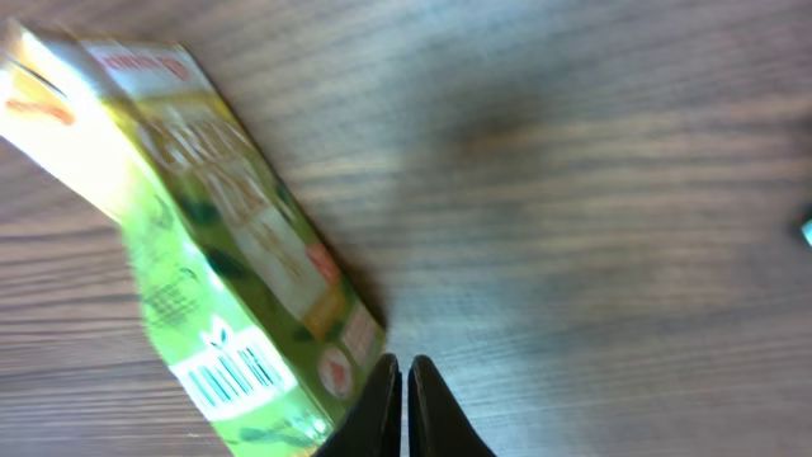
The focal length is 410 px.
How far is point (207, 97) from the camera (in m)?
0.14
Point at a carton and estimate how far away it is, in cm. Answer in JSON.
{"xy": [263, 330], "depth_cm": 10.8}
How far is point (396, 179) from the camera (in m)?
0.14
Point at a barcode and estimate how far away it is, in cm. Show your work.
Position in the image: (235, 375)
Edges: (213, 344), (254, 408)
Span in the image = √((254 - 213)² + (408 - 344)²) = 76 px
Actual span ≈ 2.1 cm
Depth = focal length × actual span / span in the image = 410 × 2.1 / 76 = 11.3 cm
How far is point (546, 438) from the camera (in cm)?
17.0
